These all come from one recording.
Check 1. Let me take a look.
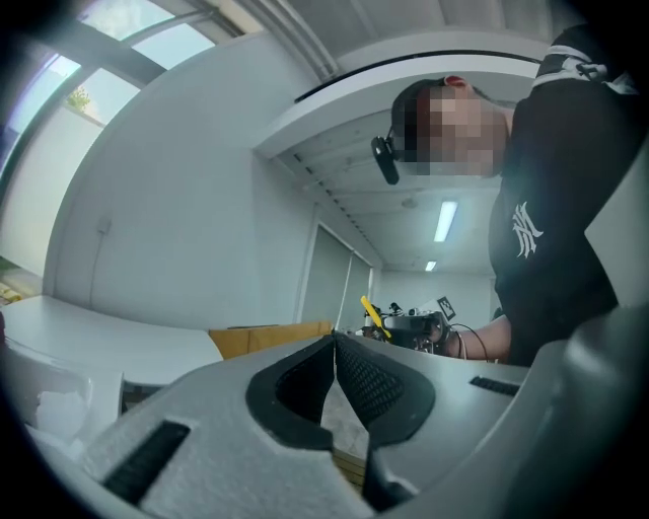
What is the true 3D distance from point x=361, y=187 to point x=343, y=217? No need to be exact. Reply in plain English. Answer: It's about 0.8m.
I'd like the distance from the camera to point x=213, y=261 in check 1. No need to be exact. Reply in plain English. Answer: 1.1m, roughly.
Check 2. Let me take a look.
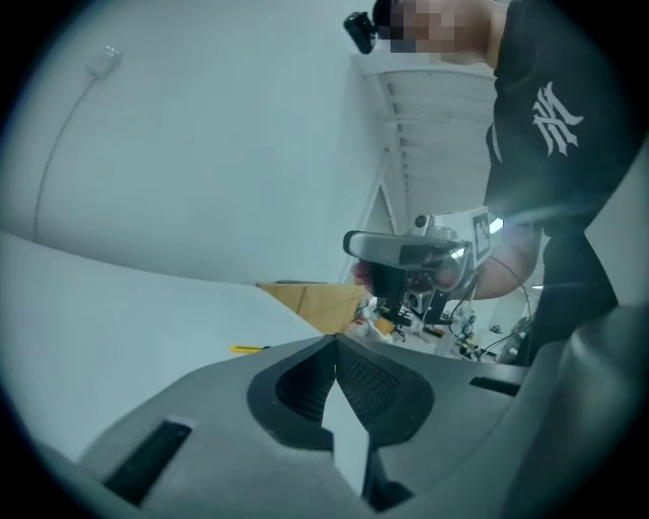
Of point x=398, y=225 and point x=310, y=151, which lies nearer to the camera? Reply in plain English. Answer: Point x=310, y=151 is closer.
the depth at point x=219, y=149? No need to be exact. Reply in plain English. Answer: 0.4m, roughly.
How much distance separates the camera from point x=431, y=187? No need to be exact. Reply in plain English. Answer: Estimated at 2.1m.
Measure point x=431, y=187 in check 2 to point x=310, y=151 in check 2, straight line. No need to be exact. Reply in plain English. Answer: That's roughly 2.3m.
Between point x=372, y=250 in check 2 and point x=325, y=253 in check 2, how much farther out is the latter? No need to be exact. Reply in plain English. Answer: I'd say 1.1m.
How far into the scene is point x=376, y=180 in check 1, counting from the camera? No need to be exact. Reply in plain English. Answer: It's 1.9m away.
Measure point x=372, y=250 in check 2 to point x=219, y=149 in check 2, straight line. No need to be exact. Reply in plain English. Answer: About 0.6m apart.
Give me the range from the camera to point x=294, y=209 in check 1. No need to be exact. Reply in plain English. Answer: That's 1.9m.
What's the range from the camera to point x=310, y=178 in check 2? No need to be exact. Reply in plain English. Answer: Somewhere near 0.8m.
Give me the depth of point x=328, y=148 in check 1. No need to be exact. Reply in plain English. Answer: I'd estimate 1.5m.
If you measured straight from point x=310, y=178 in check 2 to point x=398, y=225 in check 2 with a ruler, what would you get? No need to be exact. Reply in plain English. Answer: 3.4m or so.
